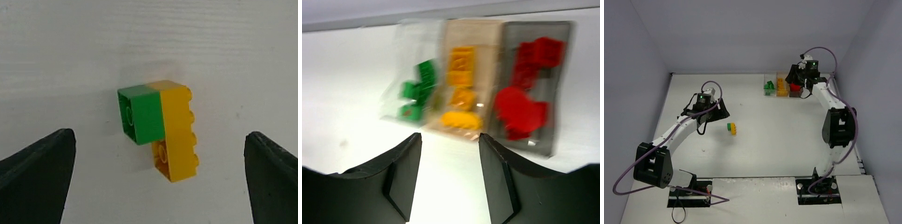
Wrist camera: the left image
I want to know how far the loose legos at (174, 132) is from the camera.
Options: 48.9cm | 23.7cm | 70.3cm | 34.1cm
23.7cm
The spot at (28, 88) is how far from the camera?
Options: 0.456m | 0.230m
0.230m
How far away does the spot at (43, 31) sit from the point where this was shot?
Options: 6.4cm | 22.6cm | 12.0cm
22.6cm
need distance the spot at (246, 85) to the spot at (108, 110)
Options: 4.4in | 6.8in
4.4in
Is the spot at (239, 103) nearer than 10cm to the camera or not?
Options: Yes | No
No
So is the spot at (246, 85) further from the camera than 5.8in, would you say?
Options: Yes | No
Yes
